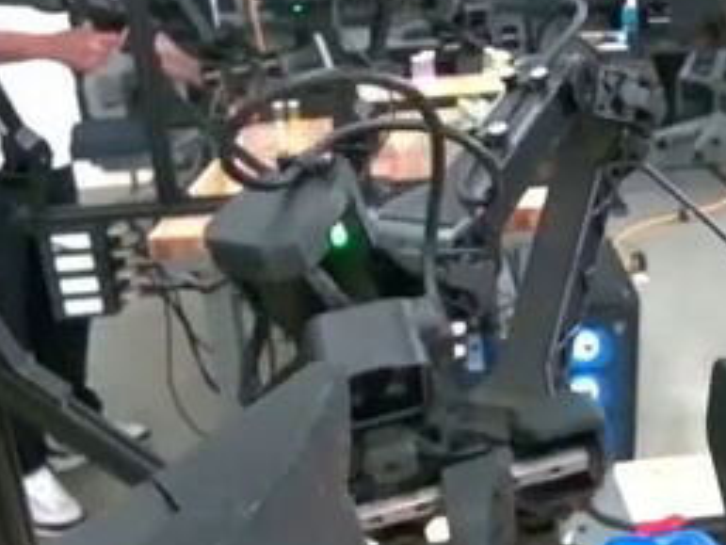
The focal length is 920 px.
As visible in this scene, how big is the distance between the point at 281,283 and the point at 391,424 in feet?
0.256

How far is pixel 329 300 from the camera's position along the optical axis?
413 mm

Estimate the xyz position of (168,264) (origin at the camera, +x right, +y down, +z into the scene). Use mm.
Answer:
(-344, -17, 1695)

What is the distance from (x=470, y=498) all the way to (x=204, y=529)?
30.9 cm

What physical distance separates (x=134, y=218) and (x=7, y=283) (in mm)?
278

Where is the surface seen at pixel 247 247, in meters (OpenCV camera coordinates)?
(-0.048, -0.011, 0.401)

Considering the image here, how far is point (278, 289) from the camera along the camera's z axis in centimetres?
41.0

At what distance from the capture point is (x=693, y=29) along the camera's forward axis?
4.072m

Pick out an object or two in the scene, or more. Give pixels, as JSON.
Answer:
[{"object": "person", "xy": [18, 7]}]

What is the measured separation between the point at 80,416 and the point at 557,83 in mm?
374

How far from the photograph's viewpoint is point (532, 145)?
0.542 meters

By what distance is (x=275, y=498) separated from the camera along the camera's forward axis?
0.245 ft

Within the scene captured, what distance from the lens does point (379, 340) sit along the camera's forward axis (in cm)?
36.6

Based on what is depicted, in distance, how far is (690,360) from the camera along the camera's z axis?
2700mm

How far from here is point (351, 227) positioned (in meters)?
0.423
